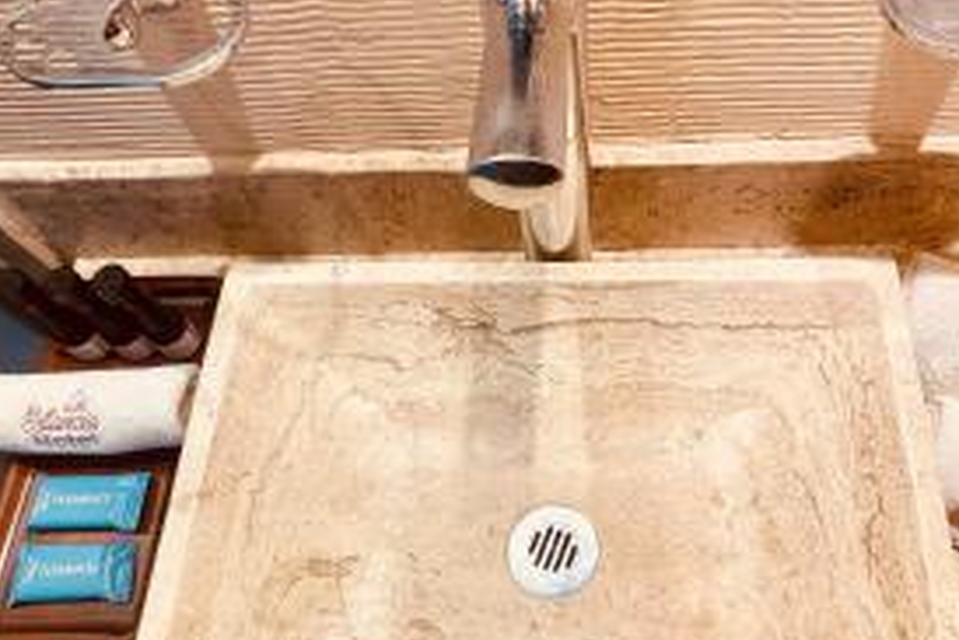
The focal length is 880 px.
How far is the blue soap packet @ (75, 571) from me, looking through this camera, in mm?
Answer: 484 mm.
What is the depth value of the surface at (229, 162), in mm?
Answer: 547 mm.
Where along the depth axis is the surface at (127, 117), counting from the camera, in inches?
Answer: 20.5 in.
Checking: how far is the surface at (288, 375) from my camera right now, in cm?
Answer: 50.8 cm.
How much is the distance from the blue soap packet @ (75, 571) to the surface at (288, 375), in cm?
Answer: 15.6 cm.
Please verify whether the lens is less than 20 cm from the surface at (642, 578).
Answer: Nope.
